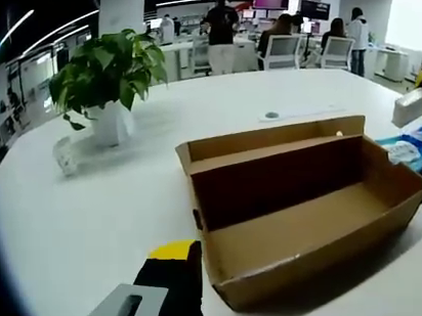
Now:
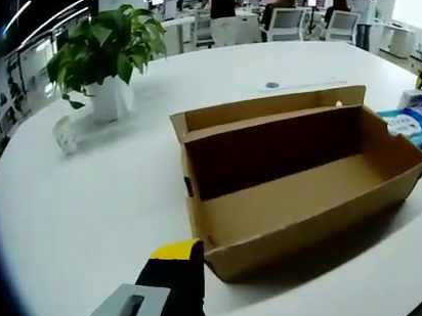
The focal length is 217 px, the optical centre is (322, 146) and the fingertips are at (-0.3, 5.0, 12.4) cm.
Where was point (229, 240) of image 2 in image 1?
[239, 272]
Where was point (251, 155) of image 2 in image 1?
[256, 187]
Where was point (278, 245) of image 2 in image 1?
[287, 276]
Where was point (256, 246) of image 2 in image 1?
[266, 277]
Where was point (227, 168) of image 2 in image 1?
[233, 199]
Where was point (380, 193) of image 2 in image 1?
[384, 221]
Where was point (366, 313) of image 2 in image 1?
out of view
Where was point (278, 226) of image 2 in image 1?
[287, 258]
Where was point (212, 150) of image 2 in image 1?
[218, 182]
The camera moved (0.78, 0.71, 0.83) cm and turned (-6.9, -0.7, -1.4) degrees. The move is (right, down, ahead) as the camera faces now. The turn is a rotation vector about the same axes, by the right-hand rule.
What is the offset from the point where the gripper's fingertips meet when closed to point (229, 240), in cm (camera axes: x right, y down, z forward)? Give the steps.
In image 1: (239, 272)
Lens distortion: too large to triangulate
Estimated depth ≈ 23.2 cm
Right of the camera ≈ -11.4 cm
Down from the camera ≈ 11.6 cm
From the fingertips = (right, down, depth) - fingertips = (-11.4, 11.6, 23.2) - (-0.3, 5.0, 12.4) = (-11.1, 6.6, 10.8) cm
If I closed now, would that point be between the fingertips? no
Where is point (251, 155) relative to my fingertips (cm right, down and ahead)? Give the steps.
In image 1: (256, 187)
Lens distortion: small
Without the rotation = (256, 187) rotated by (6.9, 0.7, 1.4) degrees = (259, 159)
Parallax in x = 259 - 251 = 8 px, too small to triangulate
Estimated depth ≈ 29.4 cm
Right of the camera ≈ -10.0 cm
Down from the camera ≈ 1.3 cm
From the fingertips = (right, down, depth) - fingertips = (-10.0, 1.3, 29.4) - (-0.3, 5.0, 12.4) = (-9.7, -3.7, 17.0) cm
If I closed now, would that point be between the fingertips? no
